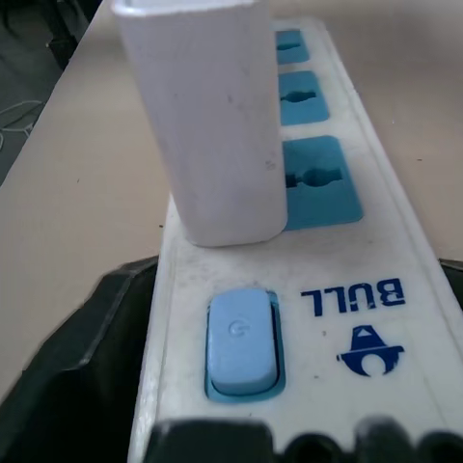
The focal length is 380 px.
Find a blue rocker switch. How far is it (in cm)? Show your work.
Location: (241, 343)
Edges: (242, 288), (242, 394)
Apparent size = 394 - 288 = 106 px
Physical size ≈ 1.8 cm
Depth = focal length * physical size / apparent size = 380 * 1.8 / 106 = 6.5 cm
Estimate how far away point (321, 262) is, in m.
0.08
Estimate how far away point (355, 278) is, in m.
0.07
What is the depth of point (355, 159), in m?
0.10
